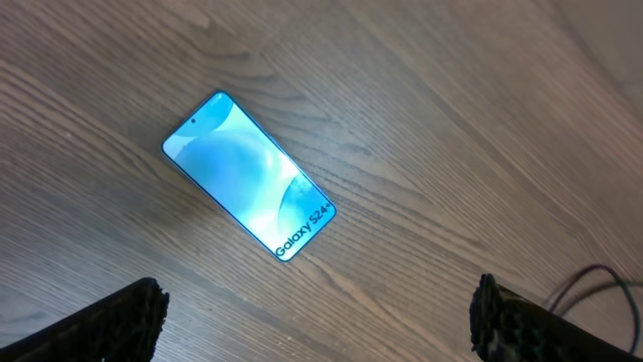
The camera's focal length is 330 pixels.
Measured in 3D, the distance from the surface at x=127, y=230 to the phone seen at x=248, y=188 is 11.2 cm.
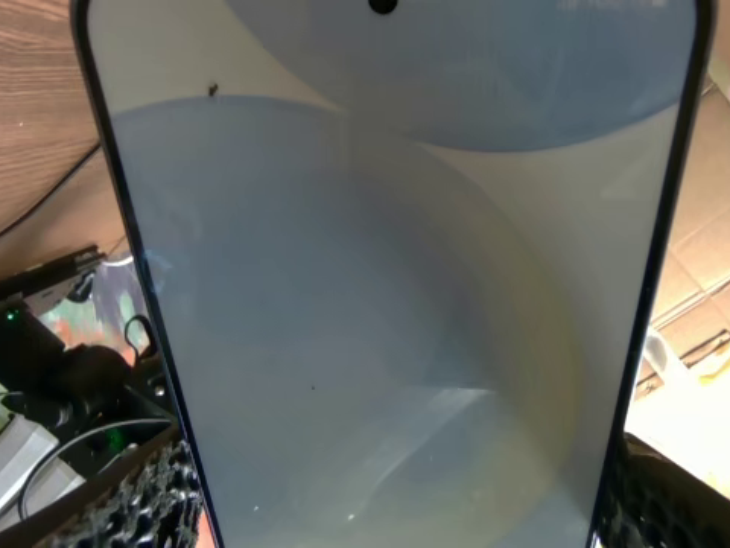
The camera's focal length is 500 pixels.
Measured in 3D, the distance from the phone seen at x=396, y=261 to the surface at x=66, y=452 is 54.9 cm.
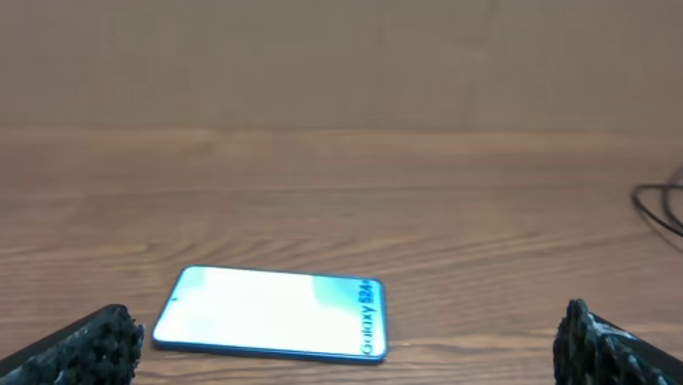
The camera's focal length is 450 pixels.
Measured in 3D, the distance from the surface at x=56, y=15 to the phone seen at x=273, y=315 is 45.9 cm.
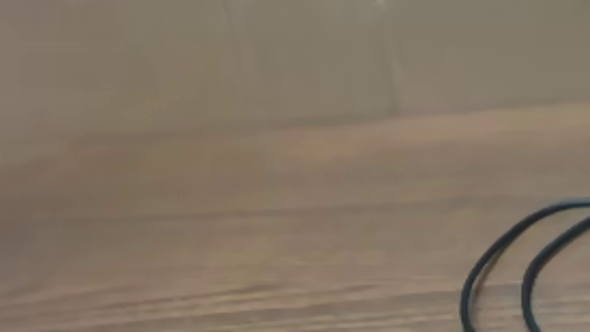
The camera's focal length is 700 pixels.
Measured in 3D, the distance from the surface at x=146, y=320 to the surface at x=125, y=255 is 9.4 cm.
